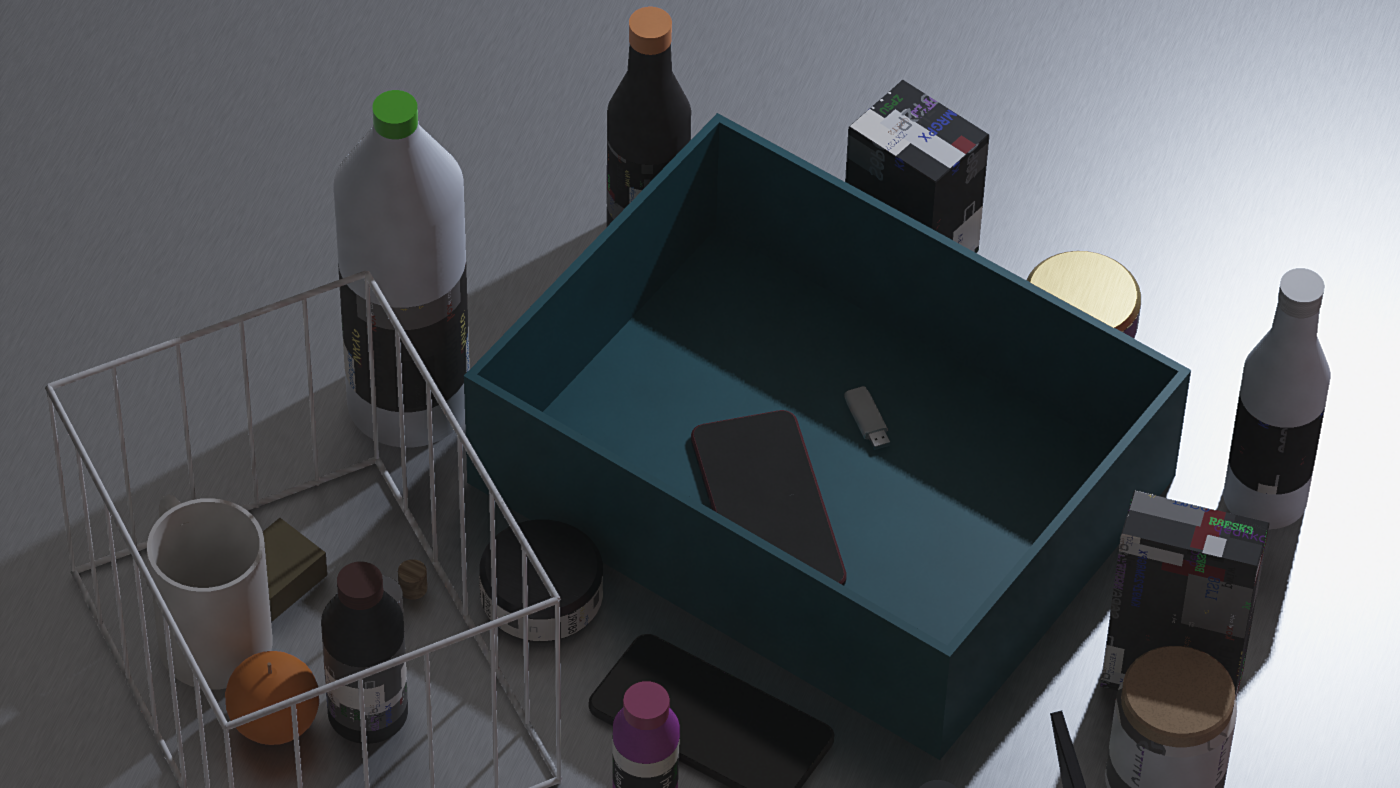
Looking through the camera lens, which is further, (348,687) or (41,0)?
(41,0)

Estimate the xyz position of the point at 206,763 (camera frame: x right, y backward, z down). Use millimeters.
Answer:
(-320, -3190, 239)

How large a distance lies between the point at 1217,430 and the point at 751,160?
0.384 meters

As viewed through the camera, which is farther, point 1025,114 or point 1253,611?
point 1025,114

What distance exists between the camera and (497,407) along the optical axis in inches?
132.77

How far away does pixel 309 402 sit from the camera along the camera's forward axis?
3.390 meters

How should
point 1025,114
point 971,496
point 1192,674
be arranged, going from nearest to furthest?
point 1192,674, point 971,496, point 1025,114

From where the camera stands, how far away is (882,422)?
3491 millimetres

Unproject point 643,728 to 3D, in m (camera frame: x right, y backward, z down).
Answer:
(-0.037, -3.226, 0.219)

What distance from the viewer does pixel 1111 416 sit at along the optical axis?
3468 millimetres

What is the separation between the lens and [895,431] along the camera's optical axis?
349.7 centimetres

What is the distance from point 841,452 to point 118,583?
0.539 metres

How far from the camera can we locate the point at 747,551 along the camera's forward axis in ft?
10.821

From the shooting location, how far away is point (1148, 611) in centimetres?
328.5

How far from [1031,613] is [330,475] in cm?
50.7

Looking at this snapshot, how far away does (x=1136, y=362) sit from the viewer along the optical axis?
340.8 cm

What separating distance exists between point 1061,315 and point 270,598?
581mm
